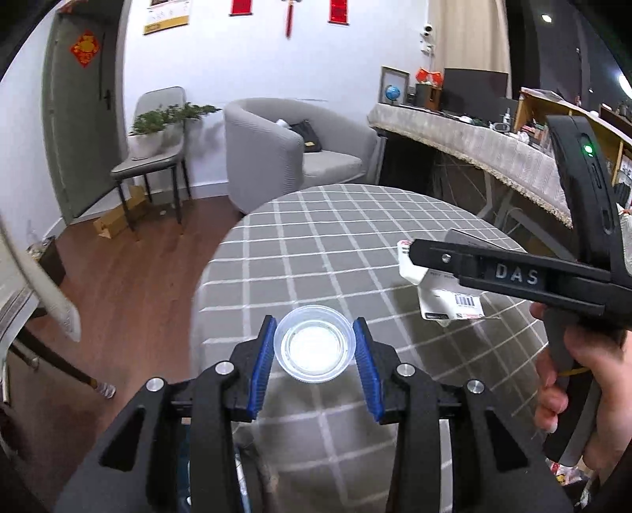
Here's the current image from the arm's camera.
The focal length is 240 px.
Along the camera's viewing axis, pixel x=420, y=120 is 1.060 meters out.
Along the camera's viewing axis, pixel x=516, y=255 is 0.077 meters out.
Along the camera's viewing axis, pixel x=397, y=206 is 0.376 meters out.
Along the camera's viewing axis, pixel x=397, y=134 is 1.368 meters out.
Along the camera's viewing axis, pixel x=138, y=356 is 0.612 meters out.
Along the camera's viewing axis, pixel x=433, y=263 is 0.140 meters out.
